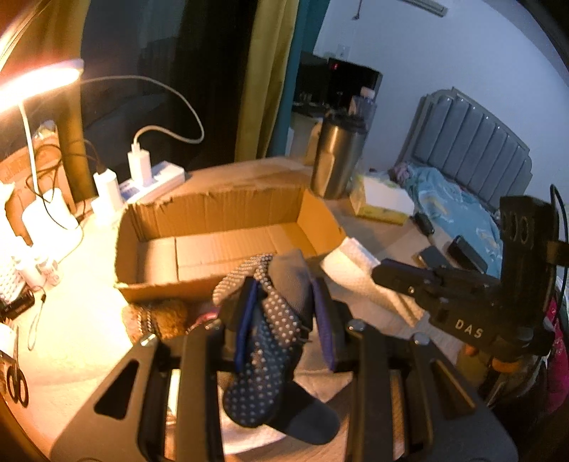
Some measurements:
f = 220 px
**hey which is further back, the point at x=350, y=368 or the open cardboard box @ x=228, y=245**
open cardboard box @ x=228, y=245

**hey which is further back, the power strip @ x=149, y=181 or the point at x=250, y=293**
power strip @ x=149, y=181

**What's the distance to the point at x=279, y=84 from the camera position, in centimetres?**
81.2

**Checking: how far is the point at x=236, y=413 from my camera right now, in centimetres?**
6.1

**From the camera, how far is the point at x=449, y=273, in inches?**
6.2

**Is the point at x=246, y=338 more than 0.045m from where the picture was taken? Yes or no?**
Yes.

